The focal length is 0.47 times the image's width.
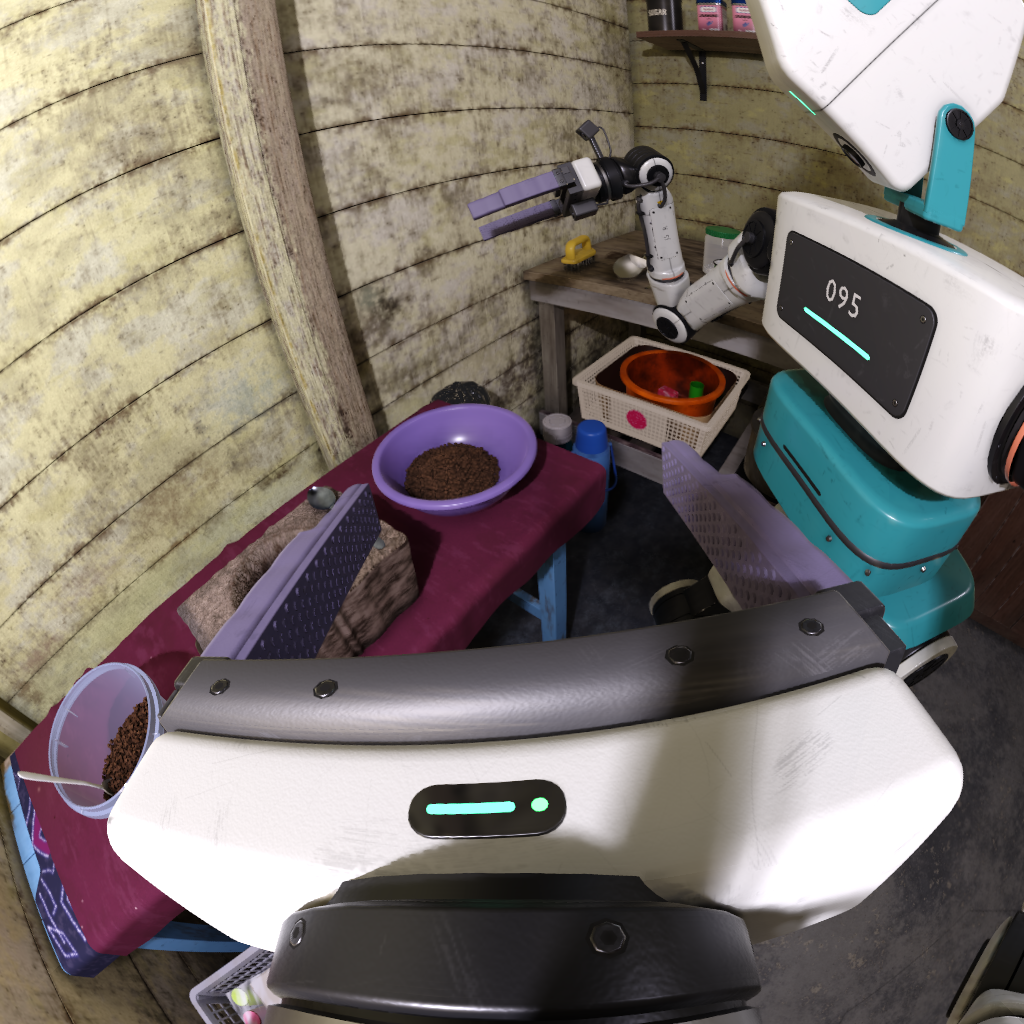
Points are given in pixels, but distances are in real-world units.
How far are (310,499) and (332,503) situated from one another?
0.123 ft

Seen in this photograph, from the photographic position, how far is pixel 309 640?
134 millimetres

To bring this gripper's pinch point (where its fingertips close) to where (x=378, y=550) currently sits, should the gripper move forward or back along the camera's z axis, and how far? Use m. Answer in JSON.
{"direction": "forward", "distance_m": 0.359}

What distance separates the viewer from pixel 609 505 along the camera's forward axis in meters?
1.63

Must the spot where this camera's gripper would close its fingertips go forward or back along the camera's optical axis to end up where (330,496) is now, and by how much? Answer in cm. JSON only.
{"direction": "forward", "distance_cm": 43.2}

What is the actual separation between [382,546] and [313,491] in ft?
0.54

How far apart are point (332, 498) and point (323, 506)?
0.02 m

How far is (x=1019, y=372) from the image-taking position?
176 mm

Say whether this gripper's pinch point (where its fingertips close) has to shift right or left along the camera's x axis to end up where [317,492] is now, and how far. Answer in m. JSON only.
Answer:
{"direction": "left", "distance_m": 0.280}

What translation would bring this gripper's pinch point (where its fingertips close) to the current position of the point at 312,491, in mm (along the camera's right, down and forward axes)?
(-287, -18, 439)

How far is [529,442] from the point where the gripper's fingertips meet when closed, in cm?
57.7

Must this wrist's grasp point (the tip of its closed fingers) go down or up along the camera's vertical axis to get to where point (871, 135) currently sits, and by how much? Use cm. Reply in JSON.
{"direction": "up", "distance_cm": 26.8}

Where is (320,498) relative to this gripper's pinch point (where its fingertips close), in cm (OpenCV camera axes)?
(-27.3, -0.8, 43.5)

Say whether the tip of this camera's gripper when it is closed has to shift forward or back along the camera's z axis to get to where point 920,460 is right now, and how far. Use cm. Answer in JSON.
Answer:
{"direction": "forward", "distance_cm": 5.9}

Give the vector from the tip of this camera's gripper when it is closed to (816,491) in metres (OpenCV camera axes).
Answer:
(0.307, -0.010, 0.212)

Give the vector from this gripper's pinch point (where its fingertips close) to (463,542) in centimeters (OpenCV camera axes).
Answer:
(-7.6, 5.8, 52.6)

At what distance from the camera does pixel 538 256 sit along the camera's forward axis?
48.73 inches

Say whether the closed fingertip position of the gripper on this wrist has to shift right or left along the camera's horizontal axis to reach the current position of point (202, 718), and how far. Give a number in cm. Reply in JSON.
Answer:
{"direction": "left", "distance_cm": 5.7}

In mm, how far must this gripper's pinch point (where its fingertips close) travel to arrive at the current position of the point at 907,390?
305

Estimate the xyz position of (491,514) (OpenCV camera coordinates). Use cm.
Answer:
(-3.3, 0.4, 77.2)
